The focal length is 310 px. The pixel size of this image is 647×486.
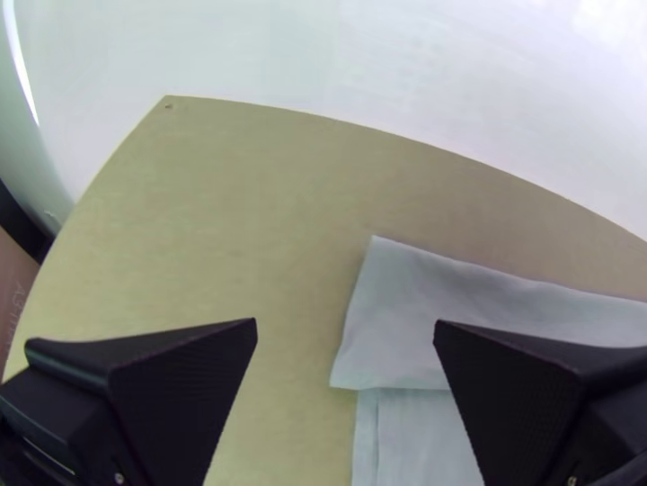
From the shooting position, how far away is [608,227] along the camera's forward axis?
0.32 metres

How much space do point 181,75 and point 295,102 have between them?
16.0 centimetres

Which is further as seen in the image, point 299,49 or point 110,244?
point 299,49

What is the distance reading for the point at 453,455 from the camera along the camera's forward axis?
162 millimetres

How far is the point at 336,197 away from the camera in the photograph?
0.893 feet

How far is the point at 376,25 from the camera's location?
0.26 meters

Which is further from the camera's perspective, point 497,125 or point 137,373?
point 497,125

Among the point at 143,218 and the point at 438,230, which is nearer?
the point at 143,218

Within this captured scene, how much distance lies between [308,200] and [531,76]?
11.07 inches

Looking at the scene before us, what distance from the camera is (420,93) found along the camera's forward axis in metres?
0.31

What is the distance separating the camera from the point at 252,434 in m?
0.16

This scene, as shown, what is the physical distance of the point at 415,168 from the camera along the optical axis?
30.8 centimetres

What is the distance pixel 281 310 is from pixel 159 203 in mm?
146

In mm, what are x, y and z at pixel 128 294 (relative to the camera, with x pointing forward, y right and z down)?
(201, -150, 39)

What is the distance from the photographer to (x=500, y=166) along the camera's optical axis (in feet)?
1.16

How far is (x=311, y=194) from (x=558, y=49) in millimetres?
312

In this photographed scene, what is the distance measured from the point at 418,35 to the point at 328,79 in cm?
11.3

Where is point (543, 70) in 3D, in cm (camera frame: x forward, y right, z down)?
(23.7, 23.6, -19.2)

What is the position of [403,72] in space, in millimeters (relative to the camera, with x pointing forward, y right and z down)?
(293, 83, -186)

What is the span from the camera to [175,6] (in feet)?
0.83

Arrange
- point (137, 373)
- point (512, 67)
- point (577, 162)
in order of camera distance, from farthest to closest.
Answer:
point (577, 162)
point (512, 67)
point (137, 373)

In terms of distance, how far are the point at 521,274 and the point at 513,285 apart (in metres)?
0.03

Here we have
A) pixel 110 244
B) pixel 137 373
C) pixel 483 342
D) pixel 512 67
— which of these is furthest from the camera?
pixel 512 67
